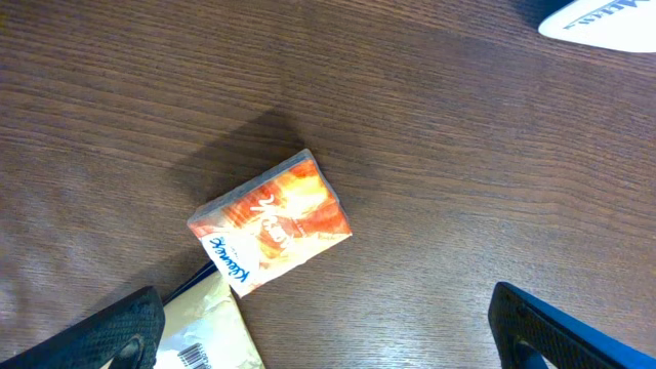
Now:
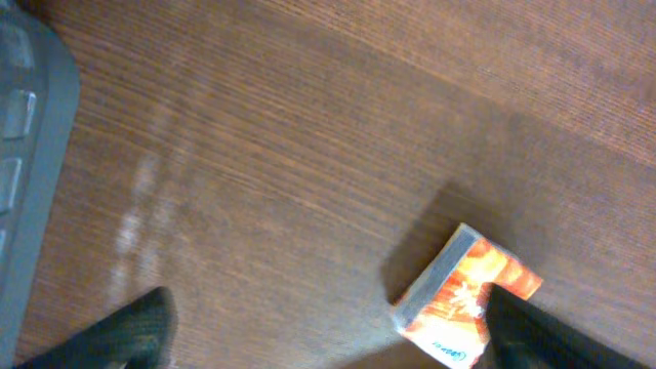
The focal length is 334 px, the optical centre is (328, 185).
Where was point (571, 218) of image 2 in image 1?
[399, 110]
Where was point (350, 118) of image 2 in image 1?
[122, 43]
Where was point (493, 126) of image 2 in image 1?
[286, 22]
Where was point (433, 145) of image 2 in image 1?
[224, 56]
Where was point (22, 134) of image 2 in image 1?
out of view
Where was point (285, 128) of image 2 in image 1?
[51, 68]
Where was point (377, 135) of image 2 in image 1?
[159, 57]
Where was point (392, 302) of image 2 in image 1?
hidden
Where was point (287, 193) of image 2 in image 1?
[79, 142]
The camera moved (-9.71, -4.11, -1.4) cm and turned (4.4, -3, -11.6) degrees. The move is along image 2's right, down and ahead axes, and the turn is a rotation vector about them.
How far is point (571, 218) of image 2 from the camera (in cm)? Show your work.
Match in image 1: (399, 110)
Lens distortion: small
Corrected for the turn = (399, 110) rotated by (-4.4, 3, 11.6) degrees = (428, 153)
Shift in x = 428 − 571 = -143 px
Pixels from centre = 428 − 328 = 100 px
Depth = (focal length × move right − pixels from centre × move ahead) ÷ shift = (334 × (-9.71) − 100 × (-1.4)) ÷ (-143) = (-3243.14 − (-140)) ÷ (-143) = -3103.14 ÷ (-143) = 21.7 cm
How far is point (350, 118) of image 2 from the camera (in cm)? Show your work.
Match in image 1: (122, 43)
Lens distortion: small
Corrected for the turn = (122, 43) rotated by (-4.4, 3, 11.6) degrees = (179, 42)
Shift in x = 179 − 350 = -171 px
Pixels from centre = 179 − 328 = -149 px
Depth = (focal length × move right − pixels from centre × move ahead) ÷ shift = (334 × (-9.71) − (-149) × (-1.4)) ÷ (-171) = (-3243.14 − 208.6) ÷ (-171) = -3451.74 ÷ (-171) = 20.2 cm
